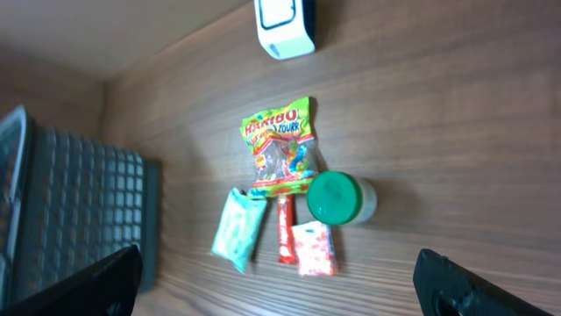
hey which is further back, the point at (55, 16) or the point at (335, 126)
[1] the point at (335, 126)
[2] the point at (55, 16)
2
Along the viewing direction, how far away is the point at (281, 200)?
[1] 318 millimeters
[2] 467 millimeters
2
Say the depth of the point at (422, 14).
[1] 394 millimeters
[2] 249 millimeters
1
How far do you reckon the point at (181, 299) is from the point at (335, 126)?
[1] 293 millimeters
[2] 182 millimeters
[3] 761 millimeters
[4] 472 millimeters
4
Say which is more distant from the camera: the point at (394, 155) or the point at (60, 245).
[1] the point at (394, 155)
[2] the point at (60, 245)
2
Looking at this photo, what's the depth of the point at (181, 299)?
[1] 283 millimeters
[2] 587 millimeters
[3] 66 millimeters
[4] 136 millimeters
2
